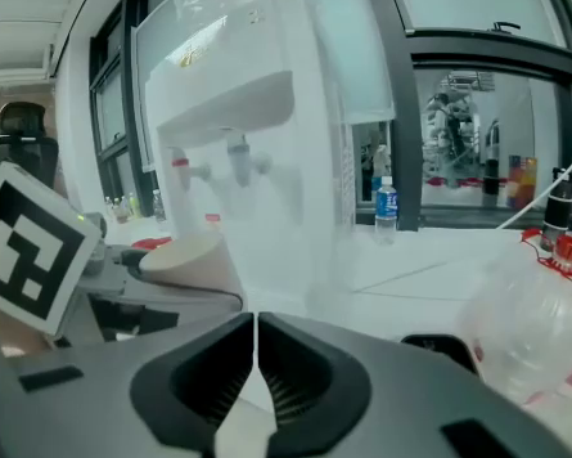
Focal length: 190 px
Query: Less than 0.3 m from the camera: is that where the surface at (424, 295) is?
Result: No.
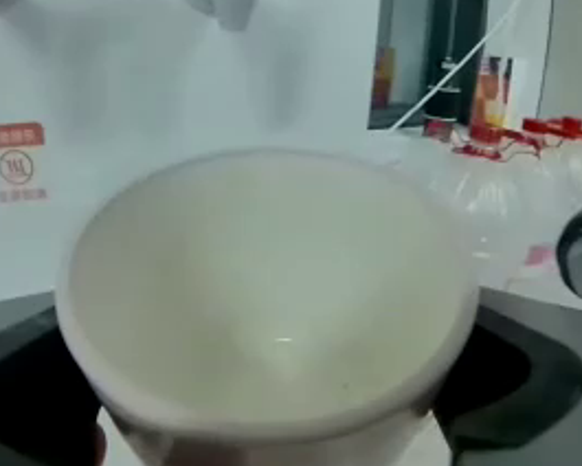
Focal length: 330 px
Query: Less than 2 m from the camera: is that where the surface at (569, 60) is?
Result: Yes.
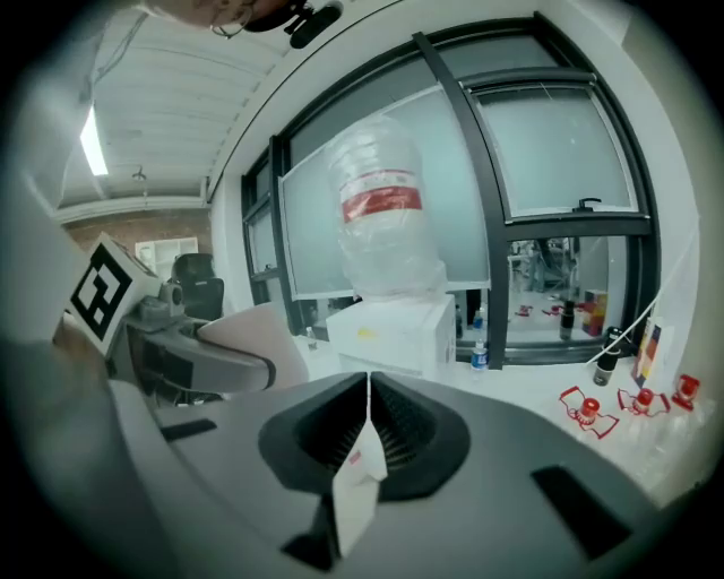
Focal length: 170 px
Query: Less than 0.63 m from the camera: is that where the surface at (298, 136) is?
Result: No.
